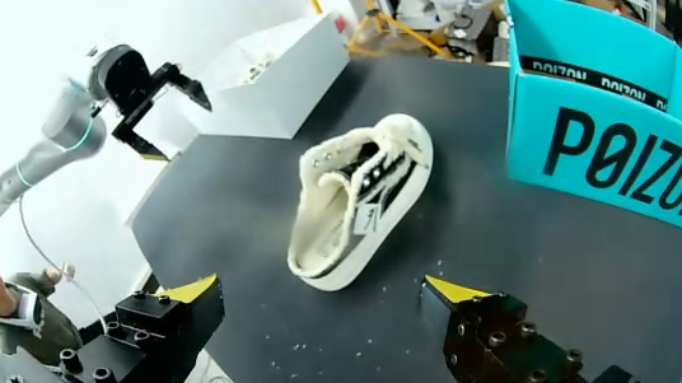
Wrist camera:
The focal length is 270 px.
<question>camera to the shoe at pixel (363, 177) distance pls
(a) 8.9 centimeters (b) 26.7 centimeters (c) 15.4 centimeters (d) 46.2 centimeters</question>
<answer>(b)</answer>
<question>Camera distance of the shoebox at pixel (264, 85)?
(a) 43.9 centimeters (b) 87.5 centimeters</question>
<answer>(a)</answer>
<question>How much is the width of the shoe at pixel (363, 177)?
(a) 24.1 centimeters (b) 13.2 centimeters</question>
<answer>(b)</answer>
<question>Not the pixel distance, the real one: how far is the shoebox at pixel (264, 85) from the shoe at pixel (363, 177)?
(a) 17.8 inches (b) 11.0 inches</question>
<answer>(b)</answer>
